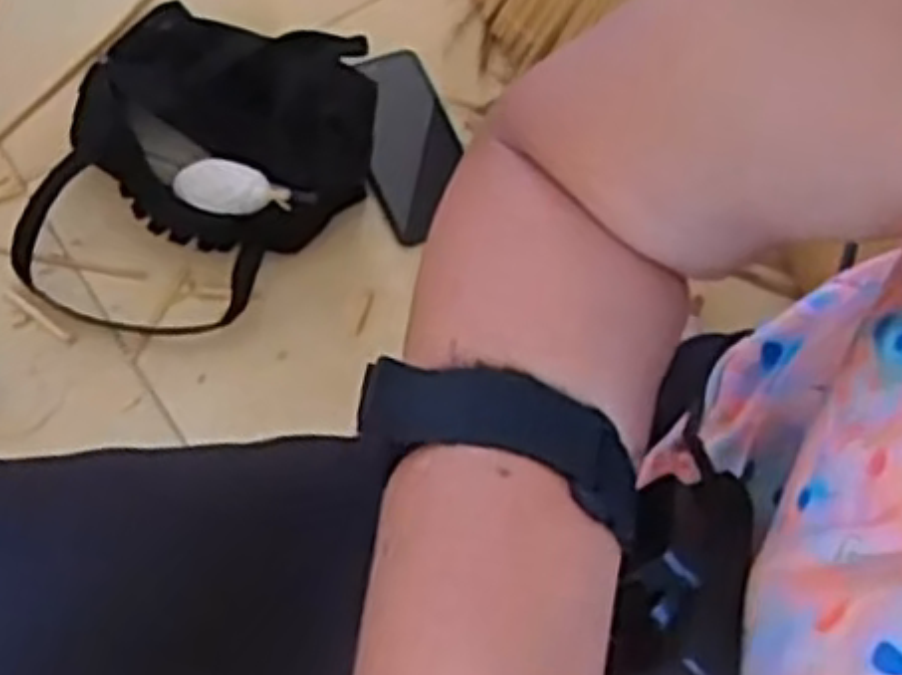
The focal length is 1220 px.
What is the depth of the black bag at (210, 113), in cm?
88.8
